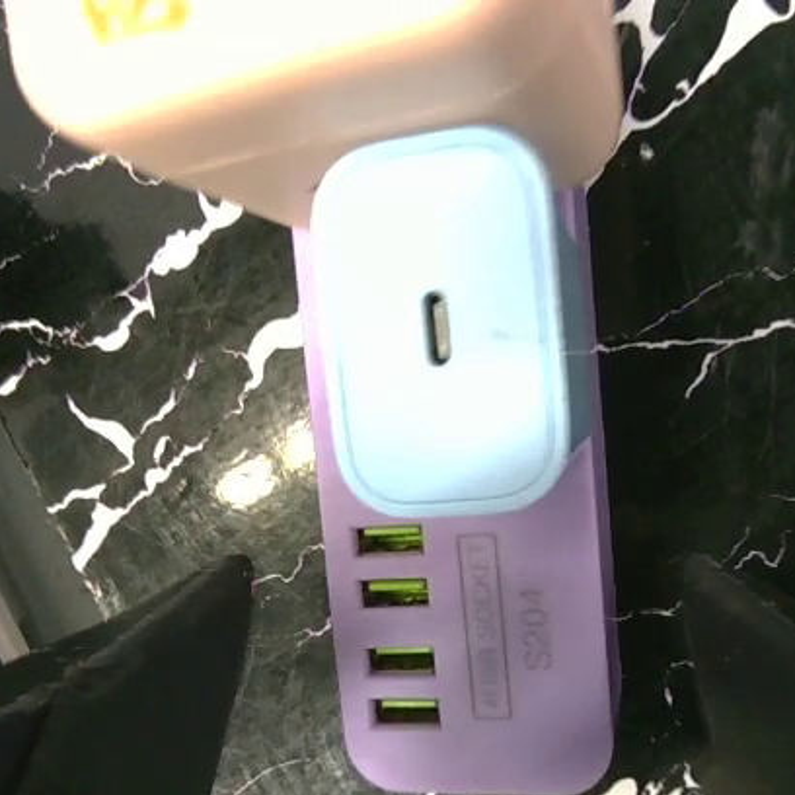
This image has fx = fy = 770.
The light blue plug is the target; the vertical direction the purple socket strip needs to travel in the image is up.
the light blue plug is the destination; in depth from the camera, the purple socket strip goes closer
